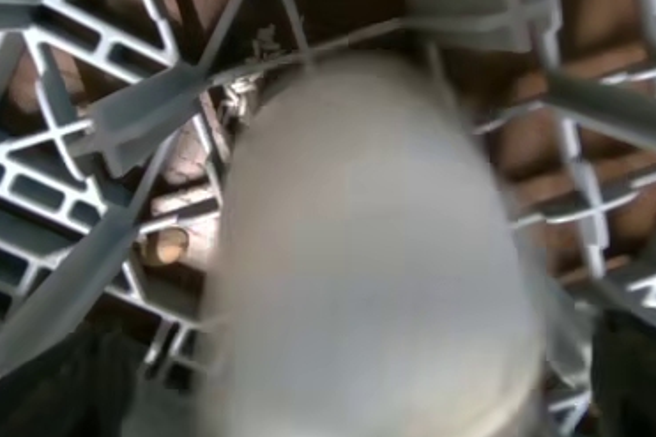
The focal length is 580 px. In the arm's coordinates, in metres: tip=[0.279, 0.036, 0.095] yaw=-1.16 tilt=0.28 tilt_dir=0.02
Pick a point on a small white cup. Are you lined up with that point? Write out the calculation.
Small white cup: pixel (375, 264)
Spot straight below the gripper: (347, 344)
Error right in the image ≈ 0.005 m
Error up in the image ≈ 0.011 m
Image right, in the arm's axes = (cos(yaw), sin(yaw)) = (cos(-1.16), sin(-1.16)) = (0.399, -0.917)
Image up, in the arm's axes = (-sin(yaw), cos(yaw)) = (0.917, 0.399)
Move = error right × image right + error up × image up = 0.005 × (0.399, -0.917) + 0.011 × (0.917, 0.399) = (0.012, 0.000) m
Target = tip + move = (0.279, 0.036) + (0.012, 0.000) = (0.291, 0.036) m
Distance to move = √(0.012² + 0.000²) = 0.012 m
Lined up (within 0.02 m)? 0.012 < 0.02, so yes
